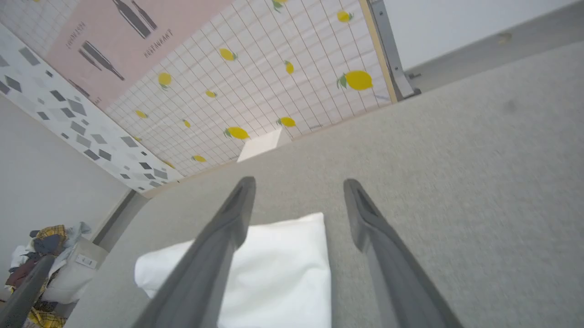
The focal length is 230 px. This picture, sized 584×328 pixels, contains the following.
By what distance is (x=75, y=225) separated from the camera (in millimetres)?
1603

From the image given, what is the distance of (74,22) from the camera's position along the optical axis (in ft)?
2.681

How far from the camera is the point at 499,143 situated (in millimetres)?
215

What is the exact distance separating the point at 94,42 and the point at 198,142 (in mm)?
584

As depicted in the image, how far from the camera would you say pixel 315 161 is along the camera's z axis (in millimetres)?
350

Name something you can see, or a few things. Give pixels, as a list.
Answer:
- garment (273, 273)

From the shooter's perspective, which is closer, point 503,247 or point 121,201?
point 503,247

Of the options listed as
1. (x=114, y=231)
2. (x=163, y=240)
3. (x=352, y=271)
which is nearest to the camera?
(x=352, y=271)

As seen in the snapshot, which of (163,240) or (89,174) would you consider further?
(89,174)

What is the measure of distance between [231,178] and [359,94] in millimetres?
618

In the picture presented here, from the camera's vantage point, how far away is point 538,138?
0.198 m

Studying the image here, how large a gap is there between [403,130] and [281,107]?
0.706 m

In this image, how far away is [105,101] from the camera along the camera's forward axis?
108.1 centimetres

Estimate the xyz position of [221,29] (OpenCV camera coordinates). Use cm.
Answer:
(-24.4, -46.2, 76.8)

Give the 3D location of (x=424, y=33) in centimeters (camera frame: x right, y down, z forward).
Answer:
(48.8, -47.9, 81.4)

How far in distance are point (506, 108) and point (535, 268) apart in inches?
6.99

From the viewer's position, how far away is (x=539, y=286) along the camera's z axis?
13.6 centimetres

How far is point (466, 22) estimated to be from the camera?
768 millimetres
